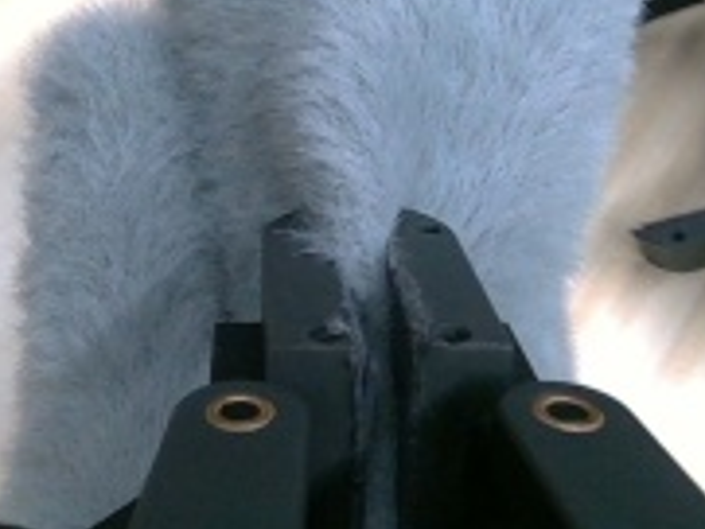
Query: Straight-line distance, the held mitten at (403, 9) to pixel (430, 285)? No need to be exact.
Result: About 0.04 metres.
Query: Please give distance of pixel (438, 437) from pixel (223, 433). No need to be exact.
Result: About 0.02 metres apart.
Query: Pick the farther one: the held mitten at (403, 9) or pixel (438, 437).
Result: The held mitten at (403, 9) is further away.
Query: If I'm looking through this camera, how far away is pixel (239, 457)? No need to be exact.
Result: About 0.07 metres.
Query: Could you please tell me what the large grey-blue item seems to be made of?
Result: It seems to be made of a soft, fluffy fabric like plush or faux fur.
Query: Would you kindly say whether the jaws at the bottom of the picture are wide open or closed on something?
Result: They are closed on a fold of the grey-blue item.
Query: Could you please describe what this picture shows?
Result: A dark two-jawed gripper is pinching a fluffy grey-blue item, with a pale background and another small dark part visible at the right edge.
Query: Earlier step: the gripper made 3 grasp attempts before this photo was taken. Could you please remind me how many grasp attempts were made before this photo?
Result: The gripper made 3 grasp attempts.
